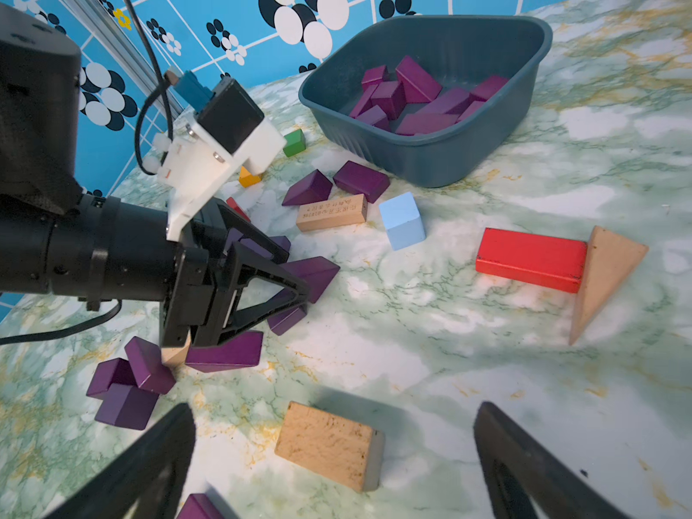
How far do you reckon the tan block seen at column 328, row 445 is from the tan wedge seen at column 605, row 277?
Answer:
17.8cm.
Can u tell how long the tan block is
Answer:
6.3cm.
What's the depth of the tan wedge in this frame?
Answer:
16.0cm.
